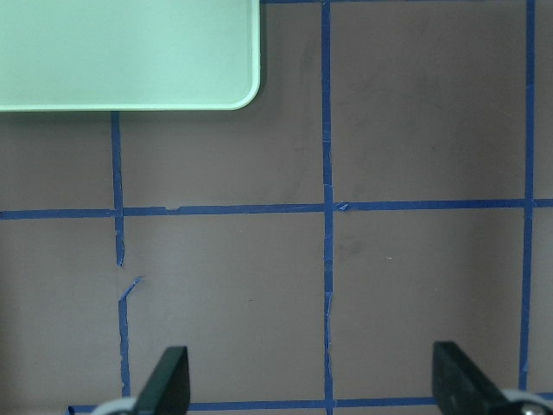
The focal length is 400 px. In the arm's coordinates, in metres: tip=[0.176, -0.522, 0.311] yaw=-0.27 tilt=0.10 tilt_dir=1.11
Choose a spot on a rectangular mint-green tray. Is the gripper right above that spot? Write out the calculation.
Rectangular mint-green tray: at (73, 54)
Where the gripper would land: (286, 257)
Offset right in the image ~ -0.232 m
Offset up in the image ~ 0.236 m
Image right, in the arm's axes = (cos(yaw), sin(yaw)) = (cos(-0.27), sin(-0.27)) = (0.964, -0.267)
Image up, in the arm's axes = (-sin(yaw), cos(yaw)) = (0.267, 0.964)
Move = offset right * image right + offset up * image up = -0.232 * (0.964, -0.267) + 0.236 * (0.267, 0.964) = (-0.161, 0.289) m
Goal = tip + move = (0.176, -0.522) + (-0.161, 0.289) = (0.015, -0.233) m
Length of the move = sqrt((-0.161)**2 + 0.289**2) = 0.331 m
Lined up (within 0.02 m)? 0.331 >= 0.02, so no
